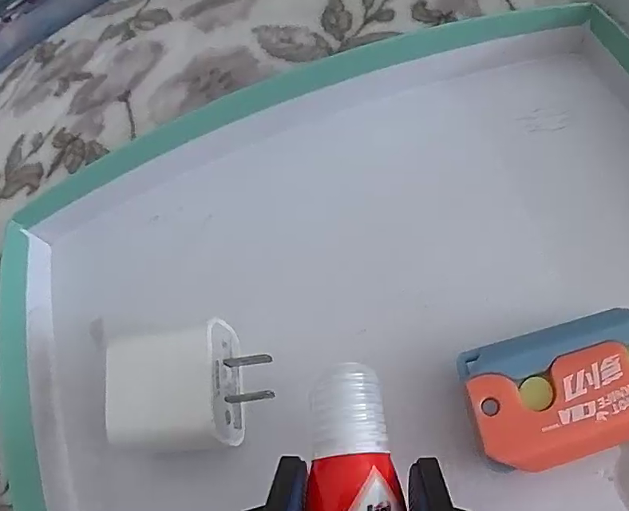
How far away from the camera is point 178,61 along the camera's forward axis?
26.8 cm

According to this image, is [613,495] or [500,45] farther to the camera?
[500,45]

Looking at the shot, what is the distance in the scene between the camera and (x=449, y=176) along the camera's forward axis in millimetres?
188

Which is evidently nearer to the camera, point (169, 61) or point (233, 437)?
point (233, 437)

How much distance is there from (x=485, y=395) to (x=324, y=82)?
0.141 m

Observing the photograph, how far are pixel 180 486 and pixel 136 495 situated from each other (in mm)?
21

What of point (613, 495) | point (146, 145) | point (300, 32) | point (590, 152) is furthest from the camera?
point (300, 32)

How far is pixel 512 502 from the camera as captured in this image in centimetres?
13.2

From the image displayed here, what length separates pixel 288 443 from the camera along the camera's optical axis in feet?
0.521

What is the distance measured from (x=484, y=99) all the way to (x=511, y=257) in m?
0.078

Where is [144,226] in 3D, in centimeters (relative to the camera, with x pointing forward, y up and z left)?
(21.5, 1.5, 7.7)

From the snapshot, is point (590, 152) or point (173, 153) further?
point (173, 153)

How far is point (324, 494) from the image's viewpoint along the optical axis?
0.340 feet

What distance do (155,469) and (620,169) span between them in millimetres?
221

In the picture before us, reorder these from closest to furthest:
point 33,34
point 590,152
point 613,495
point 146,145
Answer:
1. point 613,495
2. point 590,152
3. point 146,145
4. point 33,34

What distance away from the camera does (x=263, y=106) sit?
20.4 centimetres

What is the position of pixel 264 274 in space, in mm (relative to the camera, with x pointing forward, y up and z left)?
(189, -7, 19)

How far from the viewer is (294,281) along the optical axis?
184 millimetres

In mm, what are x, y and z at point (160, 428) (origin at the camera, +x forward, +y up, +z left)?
(144, -53, 50)

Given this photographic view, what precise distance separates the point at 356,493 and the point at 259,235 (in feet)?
0.387

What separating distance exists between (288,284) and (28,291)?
127 mm

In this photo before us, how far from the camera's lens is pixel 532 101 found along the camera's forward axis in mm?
196

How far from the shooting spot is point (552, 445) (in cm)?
11.8
